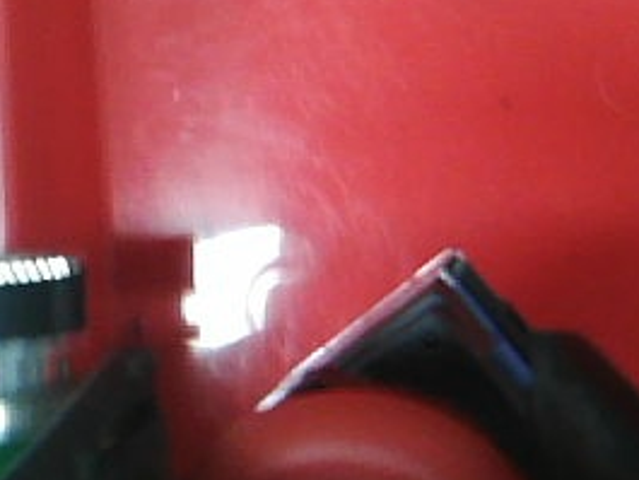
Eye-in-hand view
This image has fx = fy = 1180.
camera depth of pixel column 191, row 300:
247 millimeters
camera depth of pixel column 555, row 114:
244 millimeters
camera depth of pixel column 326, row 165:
246 millimeters
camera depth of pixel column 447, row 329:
114 millimeters
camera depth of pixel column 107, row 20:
247 millimeters
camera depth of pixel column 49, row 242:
228 millimeters
